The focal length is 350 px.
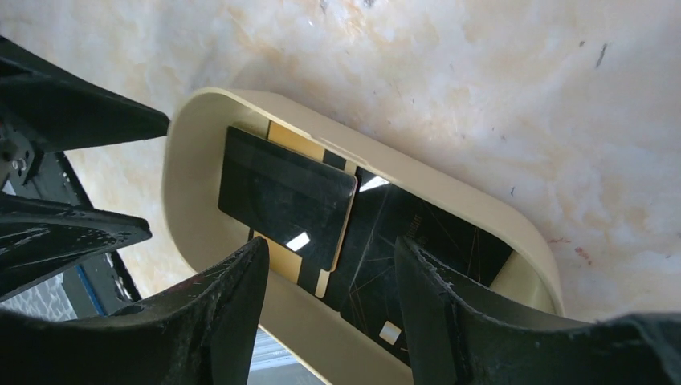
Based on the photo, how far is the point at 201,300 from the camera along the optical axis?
0.259 feet

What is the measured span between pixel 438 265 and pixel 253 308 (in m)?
0.063

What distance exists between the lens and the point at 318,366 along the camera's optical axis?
0.520 feet

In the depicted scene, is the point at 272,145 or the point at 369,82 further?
the point at 272,145

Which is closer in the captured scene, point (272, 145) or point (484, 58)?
point (484, 58)

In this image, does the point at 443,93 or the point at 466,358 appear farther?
the point at 443,93

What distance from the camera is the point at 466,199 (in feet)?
0.401

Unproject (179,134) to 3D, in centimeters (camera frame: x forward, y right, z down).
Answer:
(17.5, -8.2, -3.1)

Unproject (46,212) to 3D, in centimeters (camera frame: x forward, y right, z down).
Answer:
(13.3, -11.4, 0.7)

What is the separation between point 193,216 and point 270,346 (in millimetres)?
89

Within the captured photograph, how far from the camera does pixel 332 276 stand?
182 mm

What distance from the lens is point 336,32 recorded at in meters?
0.164

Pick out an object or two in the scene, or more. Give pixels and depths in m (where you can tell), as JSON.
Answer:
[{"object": "black card", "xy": [281, 192], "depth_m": 0.186}, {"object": "gold-and-black card", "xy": [293, 140]}]

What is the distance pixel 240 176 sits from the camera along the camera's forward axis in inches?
7.78

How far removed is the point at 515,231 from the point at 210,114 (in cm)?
14.9

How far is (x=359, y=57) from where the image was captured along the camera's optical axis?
16.0 centimetres

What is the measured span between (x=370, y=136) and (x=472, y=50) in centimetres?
5.6

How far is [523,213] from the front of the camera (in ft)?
0.458
